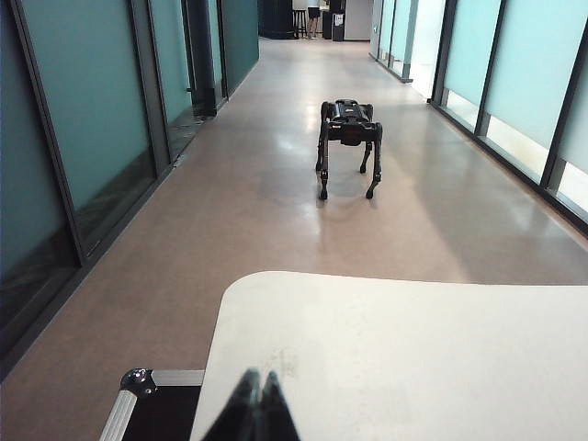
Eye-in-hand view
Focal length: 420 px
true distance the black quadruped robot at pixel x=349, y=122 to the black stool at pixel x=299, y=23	6237 mm
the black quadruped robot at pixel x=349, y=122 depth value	2239 mm
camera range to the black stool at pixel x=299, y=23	7649 mm
